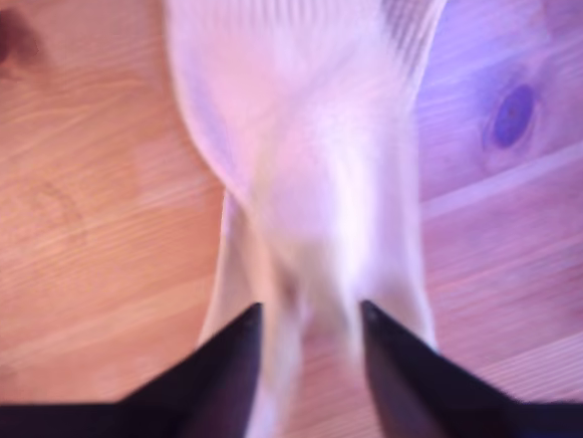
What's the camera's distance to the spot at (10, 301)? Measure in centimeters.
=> 22.0
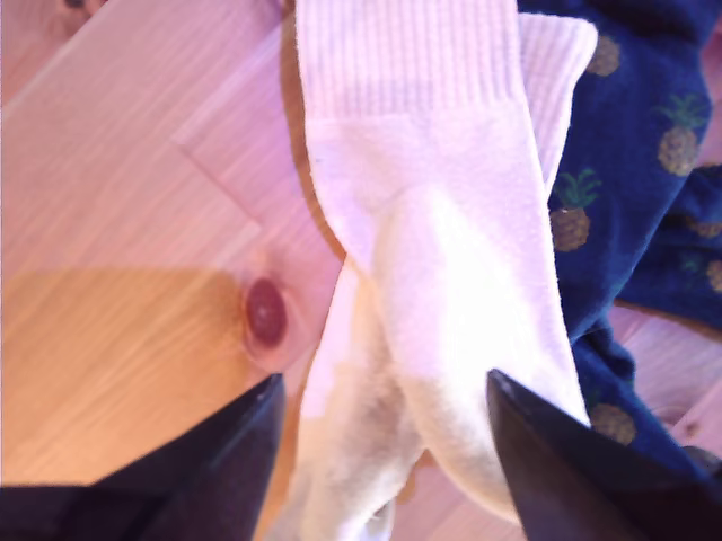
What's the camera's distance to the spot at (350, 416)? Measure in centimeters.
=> 18.9
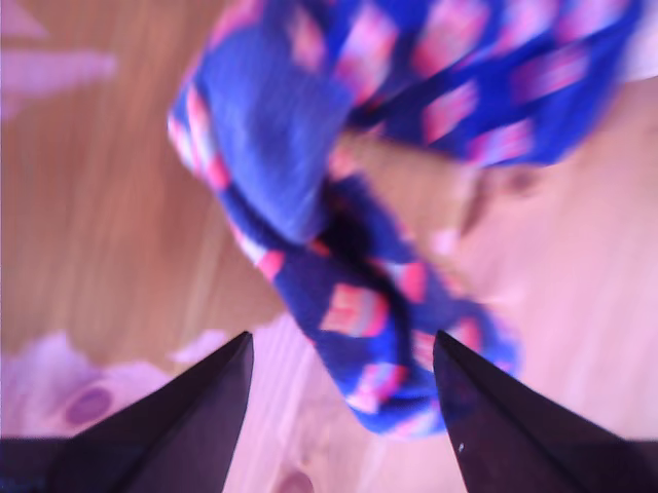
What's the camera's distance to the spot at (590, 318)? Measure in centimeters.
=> 23.4
